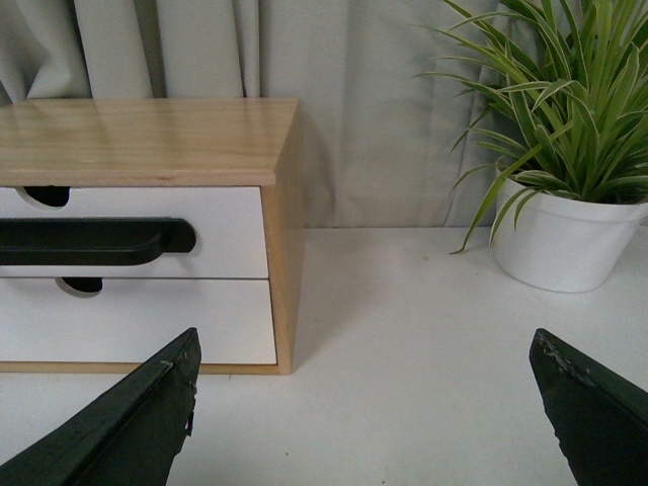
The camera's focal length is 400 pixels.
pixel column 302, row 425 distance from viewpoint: 33.9 centimetres
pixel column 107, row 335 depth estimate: 36.0 centimetres
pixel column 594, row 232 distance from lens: 43.6 centimetres
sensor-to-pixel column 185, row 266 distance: 31.6 centimetres
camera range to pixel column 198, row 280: 32.3 centimetres
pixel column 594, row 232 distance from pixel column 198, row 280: 41.4 centimetres
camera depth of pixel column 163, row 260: 31.3 centimetres
